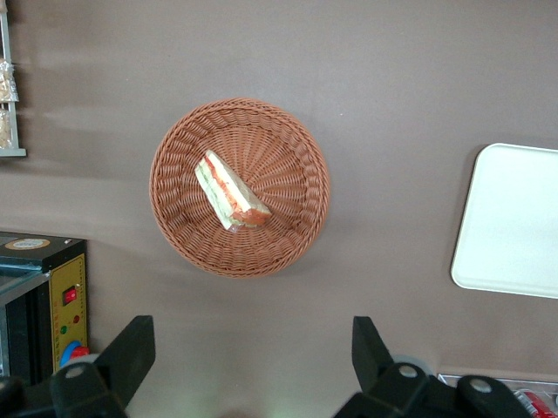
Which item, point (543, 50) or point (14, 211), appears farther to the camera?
point (14, 211)

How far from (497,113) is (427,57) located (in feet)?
0.50

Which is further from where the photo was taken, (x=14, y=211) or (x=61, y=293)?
(x=14, y=211)

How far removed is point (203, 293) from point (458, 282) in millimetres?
475

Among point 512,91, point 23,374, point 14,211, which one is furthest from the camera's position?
point 14,211

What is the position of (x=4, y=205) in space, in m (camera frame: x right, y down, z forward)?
(-0.502, -0.014, 0.611)

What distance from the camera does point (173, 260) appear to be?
627 millimetres

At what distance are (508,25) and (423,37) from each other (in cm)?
13.5

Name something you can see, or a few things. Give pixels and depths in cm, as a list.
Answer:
- round reddish-brown wicker basket [174,225]: 58.4 cm
- cream tray [515,218]: 60.0 cm
- sandwich [231,192]: 49.8 cm
- black machine [35,287]: 49.7 cm

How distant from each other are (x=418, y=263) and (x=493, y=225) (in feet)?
0.48

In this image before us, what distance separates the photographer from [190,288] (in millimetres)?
638

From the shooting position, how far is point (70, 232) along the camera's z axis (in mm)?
619

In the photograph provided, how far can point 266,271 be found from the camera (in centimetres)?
57.4

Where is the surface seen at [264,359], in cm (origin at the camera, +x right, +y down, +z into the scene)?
(-3.3, 28.8, 66.5)

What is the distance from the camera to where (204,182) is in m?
0.54

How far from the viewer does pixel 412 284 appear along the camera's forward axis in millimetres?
630

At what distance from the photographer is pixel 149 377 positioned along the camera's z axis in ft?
2.22

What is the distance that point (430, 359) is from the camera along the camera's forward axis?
2.168 feet
